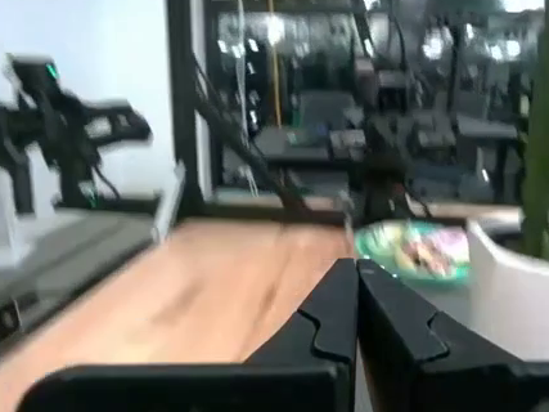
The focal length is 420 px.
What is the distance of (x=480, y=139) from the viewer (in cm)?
110.4

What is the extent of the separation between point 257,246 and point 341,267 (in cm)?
60.4

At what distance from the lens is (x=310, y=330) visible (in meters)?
0.067

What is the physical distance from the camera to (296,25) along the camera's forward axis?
9.901ft

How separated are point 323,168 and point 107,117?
554 mm

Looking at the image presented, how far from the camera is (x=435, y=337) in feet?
0.204

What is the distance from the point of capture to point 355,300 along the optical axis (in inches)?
3.13

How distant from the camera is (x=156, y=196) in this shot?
0.859 metres

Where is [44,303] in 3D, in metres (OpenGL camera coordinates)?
(-0.265, -0.112, -0.510)

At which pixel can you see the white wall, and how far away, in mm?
(70, 8), 2292 mm

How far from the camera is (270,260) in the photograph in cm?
63.9

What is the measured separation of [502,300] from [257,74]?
3055mm

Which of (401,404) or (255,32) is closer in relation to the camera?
(401,404)

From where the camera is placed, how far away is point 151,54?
264.3 centimetres

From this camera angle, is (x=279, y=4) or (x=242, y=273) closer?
(x=242, y=273)

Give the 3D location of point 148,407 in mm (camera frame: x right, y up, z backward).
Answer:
(-11, -17, -37)

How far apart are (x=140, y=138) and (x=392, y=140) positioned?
2.084 ft

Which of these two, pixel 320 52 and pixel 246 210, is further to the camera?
pixel 320 52
